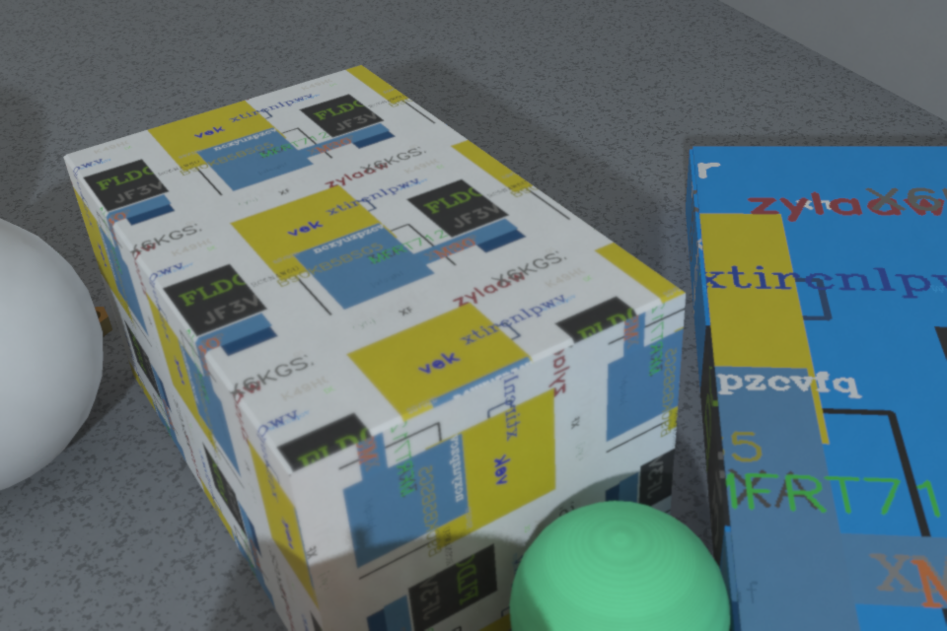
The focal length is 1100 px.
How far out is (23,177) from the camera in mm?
390

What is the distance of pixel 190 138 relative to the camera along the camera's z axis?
258mm

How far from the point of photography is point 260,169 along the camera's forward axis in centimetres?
24.4

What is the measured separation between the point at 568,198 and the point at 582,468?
0.536 feet

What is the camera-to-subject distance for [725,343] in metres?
0.257

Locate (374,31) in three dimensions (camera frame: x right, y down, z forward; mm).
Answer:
(-43, -124, 479)

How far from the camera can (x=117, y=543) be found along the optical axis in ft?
0.815

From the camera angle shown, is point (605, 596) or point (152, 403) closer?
point (605, 596)

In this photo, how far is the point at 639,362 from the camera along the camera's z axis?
20.2cm

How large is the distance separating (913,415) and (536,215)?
0.303 ft

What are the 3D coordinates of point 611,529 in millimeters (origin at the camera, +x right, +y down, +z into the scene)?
(24, 37, 191)

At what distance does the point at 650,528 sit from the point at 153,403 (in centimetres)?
14.5

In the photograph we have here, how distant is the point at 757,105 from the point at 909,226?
12.2 cm

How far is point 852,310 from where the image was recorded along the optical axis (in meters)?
0.265

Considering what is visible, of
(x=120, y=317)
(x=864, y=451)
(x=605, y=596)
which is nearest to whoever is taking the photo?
(x=605, y=596)

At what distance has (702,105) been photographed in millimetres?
405

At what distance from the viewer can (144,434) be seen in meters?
0.277

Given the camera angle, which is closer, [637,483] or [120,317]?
[637,483]

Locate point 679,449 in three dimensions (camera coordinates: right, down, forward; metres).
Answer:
(0.049, 0.032, 0.262)

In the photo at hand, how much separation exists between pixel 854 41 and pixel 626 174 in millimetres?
118

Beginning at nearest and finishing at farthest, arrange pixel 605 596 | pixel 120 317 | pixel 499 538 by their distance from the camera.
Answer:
pixel 605 596, pixel 499 538, pixel 120 317

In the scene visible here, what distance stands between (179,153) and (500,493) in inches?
4.50

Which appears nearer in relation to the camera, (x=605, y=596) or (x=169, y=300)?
(x=605, y=596)
